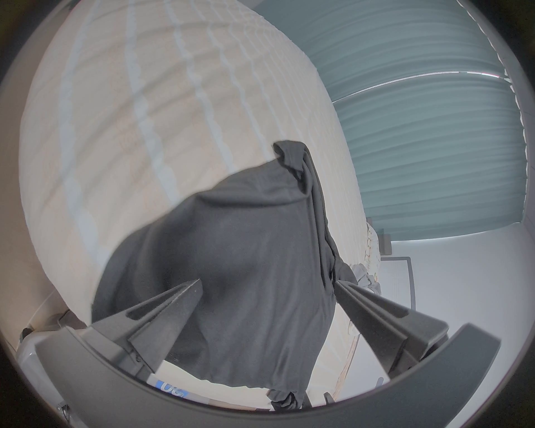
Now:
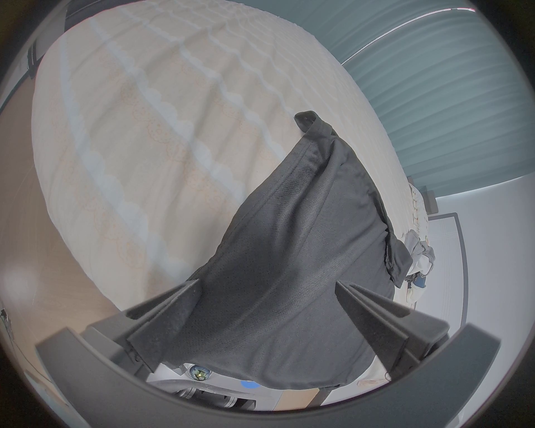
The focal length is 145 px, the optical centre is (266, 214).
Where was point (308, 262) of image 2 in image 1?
[209, 247]
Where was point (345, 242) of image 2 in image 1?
[270, 247]
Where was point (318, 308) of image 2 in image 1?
[216, 309]
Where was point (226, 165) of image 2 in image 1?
[154, 125]
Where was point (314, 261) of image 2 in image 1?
[218, 249]
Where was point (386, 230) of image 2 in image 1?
[329, 254]
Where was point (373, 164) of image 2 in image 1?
[329, 189]
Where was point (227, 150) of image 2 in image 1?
[162, 114]
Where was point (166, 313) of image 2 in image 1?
on the gripper
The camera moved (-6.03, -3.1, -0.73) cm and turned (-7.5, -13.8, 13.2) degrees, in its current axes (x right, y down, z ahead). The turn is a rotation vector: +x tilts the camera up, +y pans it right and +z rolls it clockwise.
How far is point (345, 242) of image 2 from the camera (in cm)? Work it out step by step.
Same point in image 1: (270, 247)
Lens distortion: too large to triangulate
Depth by eye ≈ 19.8 cm
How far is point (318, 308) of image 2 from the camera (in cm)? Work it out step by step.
Same point in image 1: (216, 309)
Lens distortion: too large to triangulate
Depth by eye ≈ 15.0 cm
